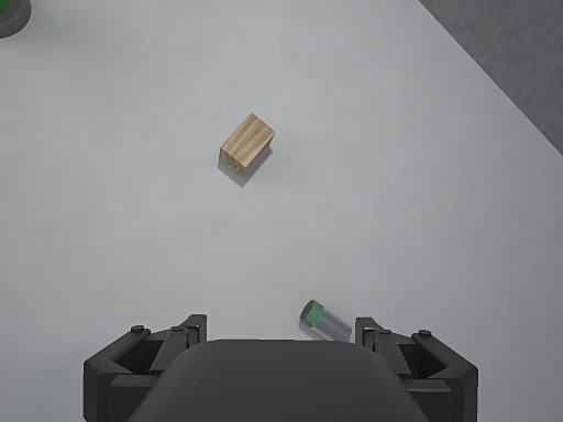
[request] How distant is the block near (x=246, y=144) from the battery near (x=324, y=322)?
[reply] 9.6 inches
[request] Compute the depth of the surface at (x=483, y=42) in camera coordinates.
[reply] 71.8 inches
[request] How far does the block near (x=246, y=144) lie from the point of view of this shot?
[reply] 17.8 inches
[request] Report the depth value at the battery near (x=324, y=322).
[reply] 17.7 inches
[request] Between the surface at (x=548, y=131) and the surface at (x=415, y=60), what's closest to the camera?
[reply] the surface at (x=415, y=60)
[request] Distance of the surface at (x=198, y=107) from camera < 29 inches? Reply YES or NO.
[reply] YES
